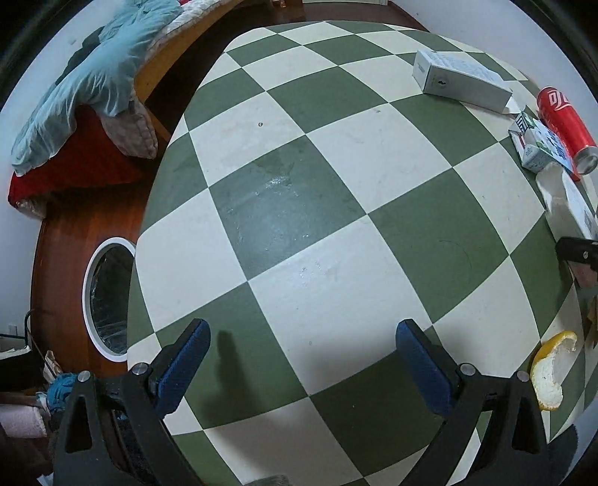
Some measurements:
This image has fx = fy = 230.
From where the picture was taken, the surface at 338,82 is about 6.5 inches away.
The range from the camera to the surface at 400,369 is 4.3 inches.
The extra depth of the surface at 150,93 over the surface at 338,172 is 11.9 inches.
